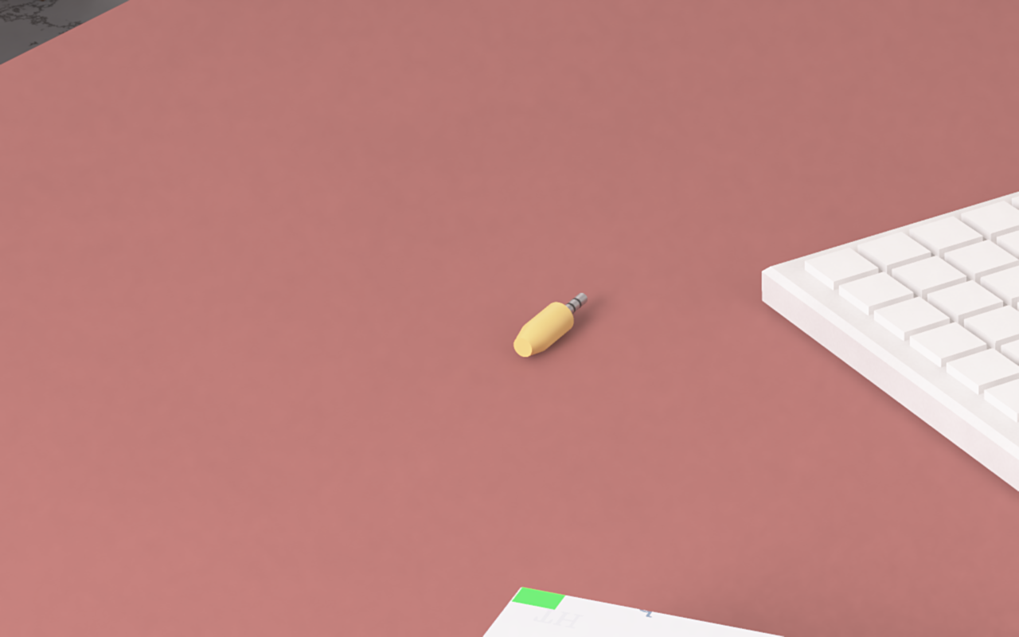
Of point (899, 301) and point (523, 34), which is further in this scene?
point (523, 34)

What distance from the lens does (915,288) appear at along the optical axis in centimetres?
118.7

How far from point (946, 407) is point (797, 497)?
0.053 metres

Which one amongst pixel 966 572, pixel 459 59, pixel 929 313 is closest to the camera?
pixel 966 572

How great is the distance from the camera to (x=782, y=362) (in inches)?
46.58

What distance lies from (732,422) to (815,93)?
225mm

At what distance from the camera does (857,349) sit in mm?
1169

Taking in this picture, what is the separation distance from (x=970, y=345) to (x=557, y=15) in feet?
1.013

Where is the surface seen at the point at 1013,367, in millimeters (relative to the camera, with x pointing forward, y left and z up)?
(1140, -144, -14)

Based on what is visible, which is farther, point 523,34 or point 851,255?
point 523,34

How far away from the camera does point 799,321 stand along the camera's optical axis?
1.196m

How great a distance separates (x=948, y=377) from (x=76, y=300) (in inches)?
10.99

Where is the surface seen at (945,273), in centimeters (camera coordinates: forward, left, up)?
(119.2, -13.1, 1.3)

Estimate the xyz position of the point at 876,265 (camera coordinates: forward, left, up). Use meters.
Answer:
(1.204, -0.111, 0.016)

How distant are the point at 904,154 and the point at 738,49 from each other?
0.101 m

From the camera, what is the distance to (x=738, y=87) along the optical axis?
1.354 meters

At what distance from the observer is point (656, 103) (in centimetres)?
134.6

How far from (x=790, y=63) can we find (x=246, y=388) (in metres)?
0.277

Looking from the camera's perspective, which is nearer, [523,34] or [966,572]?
[966,572]

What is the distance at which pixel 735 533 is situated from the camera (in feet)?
3.605

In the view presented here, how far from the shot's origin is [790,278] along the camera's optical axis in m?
1.200

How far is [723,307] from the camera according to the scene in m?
1.215

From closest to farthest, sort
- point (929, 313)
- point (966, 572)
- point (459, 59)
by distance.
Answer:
point (966, 572), point (929, 313), point (459, 59)
